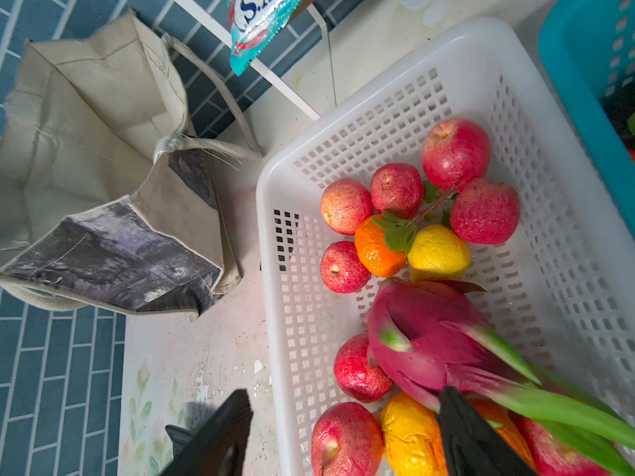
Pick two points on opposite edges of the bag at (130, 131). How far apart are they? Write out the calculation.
True span ≈ 39.1 cm
Edges: (102, 307), (147, 28)
Apparent span = √((147 - 102)² + (307 - 28)²) = 283 px
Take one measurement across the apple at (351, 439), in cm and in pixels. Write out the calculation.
True span ≈ 6.0 cm
Edges: (311, 439), (383, 439)
Apparent span = 383 - 311 = 72 px
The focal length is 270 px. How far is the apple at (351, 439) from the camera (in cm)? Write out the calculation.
Distance = focal length × true span / apparent span = 270 × 6.0 / 72 = 22.5 cm
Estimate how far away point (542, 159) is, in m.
0.18
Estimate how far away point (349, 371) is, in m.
0.26
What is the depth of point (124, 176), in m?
0.49
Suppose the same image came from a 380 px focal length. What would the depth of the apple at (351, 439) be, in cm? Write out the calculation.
Distance = focal length × true span / apparent span = 380 × 6.0 / 72 = 31.7 cm
